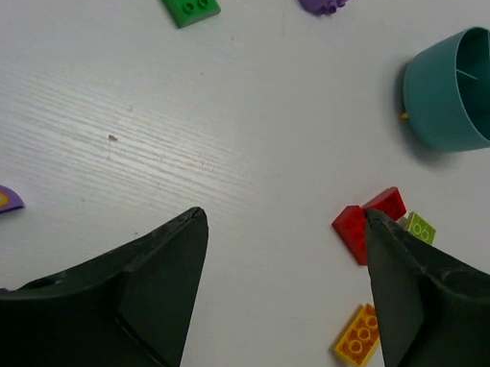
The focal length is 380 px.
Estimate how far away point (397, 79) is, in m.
0.509
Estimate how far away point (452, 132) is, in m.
0.449
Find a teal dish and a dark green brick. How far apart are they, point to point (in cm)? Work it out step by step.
Teal dish: at (464, 86), depth ≈ 45.5 cm
Dark green brick: at (188, 0), depth ≈ 33.6 cm
Offset in the image plane ≈ 30.4 cm
Depth offset = 45.5 - 33.6 = 11.9 cm
Straight-line distance = sqrt(offset in the image plane^2 + depth offset^2) = sqrt(30.4^2 + 11.9^2) = 32.6 cm
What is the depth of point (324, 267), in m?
0.405
